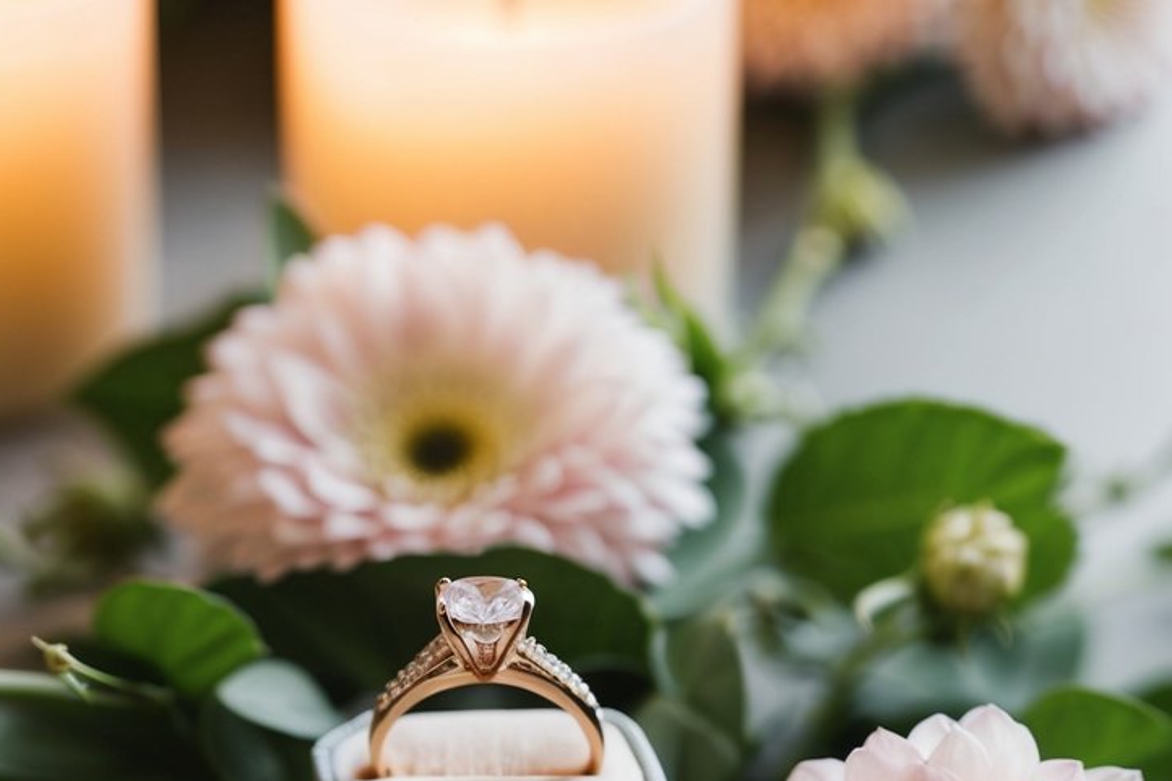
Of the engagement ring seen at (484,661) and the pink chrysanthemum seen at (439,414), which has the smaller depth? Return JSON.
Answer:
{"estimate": "engagement ring"}
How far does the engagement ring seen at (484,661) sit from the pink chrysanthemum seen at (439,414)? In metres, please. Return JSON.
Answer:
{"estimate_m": 0.075}
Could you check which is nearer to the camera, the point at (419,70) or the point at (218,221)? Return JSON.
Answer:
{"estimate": "point at (419,70)"}
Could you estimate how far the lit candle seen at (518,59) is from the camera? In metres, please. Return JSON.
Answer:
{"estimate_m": 0.531}
